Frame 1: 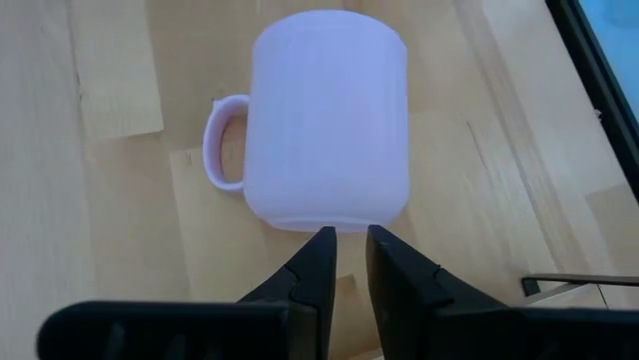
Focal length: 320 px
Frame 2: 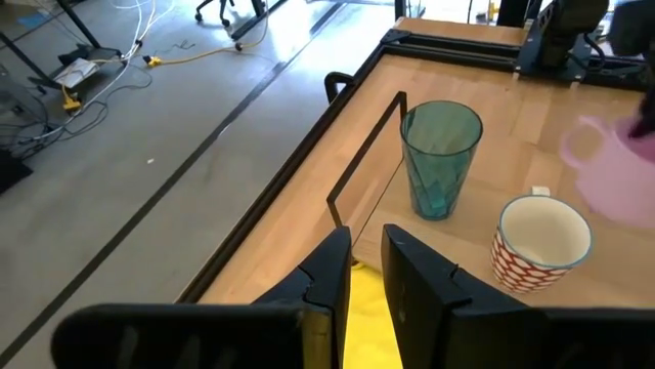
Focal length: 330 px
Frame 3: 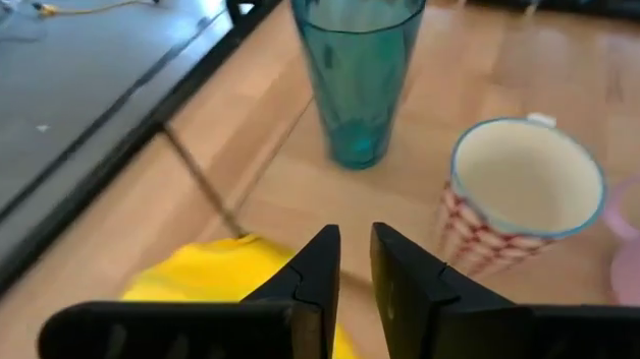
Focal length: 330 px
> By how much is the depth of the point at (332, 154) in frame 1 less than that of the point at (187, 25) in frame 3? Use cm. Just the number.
222.1
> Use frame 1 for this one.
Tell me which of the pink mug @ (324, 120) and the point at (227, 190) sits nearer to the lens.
pink mug @ (324, 120)
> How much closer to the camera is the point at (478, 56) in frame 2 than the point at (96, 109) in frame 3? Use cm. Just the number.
112.0
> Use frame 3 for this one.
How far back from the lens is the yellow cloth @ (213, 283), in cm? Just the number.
31.3
